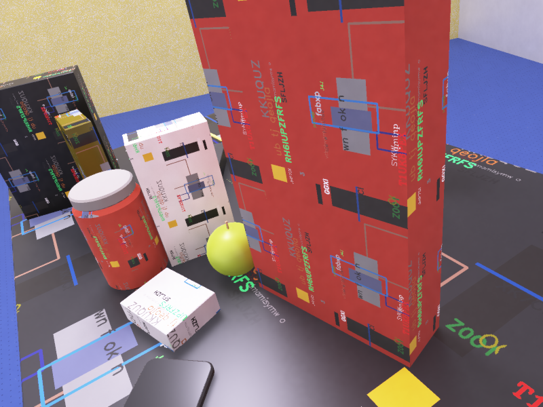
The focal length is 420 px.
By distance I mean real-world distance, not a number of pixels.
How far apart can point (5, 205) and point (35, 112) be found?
217.7 centimetres

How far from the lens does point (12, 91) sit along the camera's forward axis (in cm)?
63.8

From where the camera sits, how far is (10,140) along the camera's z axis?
0.669m

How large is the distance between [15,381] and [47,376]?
1.130m

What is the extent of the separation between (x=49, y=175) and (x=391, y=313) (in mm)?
611

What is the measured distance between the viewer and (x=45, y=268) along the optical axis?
59.7cm

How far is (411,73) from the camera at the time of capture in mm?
238

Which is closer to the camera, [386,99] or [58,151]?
[386,99]

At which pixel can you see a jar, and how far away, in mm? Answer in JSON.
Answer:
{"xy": [119, 228], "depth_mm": 472}

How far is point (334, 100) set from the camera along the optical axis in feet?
0.906

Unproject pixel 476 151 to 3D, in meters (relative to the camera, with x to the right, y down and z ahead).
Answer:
(0.978, -0.247, 2.019)

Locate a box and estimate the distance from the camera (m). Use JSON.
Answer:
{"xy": [41, 140], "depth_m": 0.681}

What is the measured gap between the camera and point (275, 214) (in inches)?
15.29

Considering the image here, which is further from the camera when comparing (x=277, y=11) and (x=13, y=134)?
(x=13, y=134)

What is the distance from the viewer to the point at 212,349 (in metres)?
0.419

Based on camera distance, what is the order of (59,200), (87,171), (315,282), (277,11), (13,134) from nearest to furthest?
(277,11)
(315,282)
(87,171)
(13,134)
(59,200)

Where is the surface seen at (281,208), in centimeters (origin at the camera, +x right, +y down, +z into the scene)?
(0.9, 0.5, 37.8)

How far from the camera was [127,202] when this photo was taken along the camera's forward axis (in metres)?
0.471

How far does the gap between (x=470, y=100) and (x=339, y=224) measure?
8.470 feet
